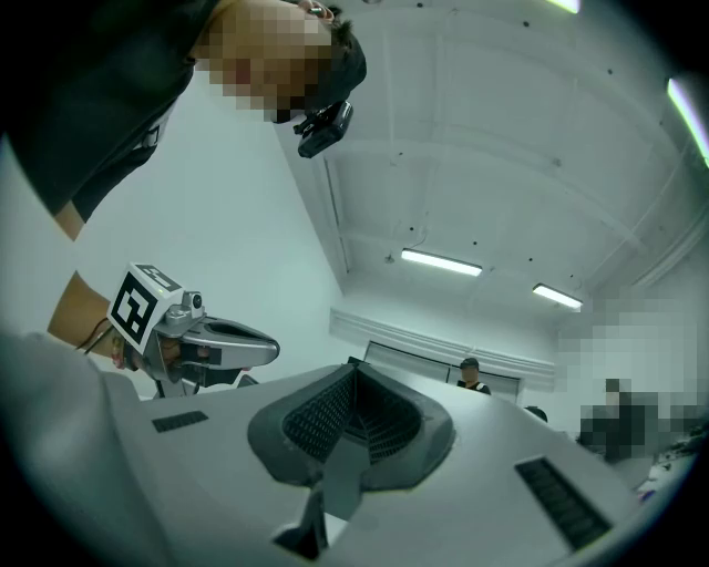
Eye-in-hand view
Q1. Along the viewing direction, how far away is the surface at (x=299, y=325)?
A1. I'd estimate 7.3 feet.

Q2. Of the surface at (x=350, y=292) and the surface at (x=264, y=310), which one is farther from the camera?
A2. The more distant is the surface at (x=350, y=292).

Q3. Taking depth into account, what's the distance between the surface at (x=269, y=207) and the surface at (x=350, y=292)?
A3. It comes to 8.4 feet.

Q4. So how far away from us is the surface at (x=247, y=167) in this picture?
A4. Roughly 3.2 feet from the viewpoint.

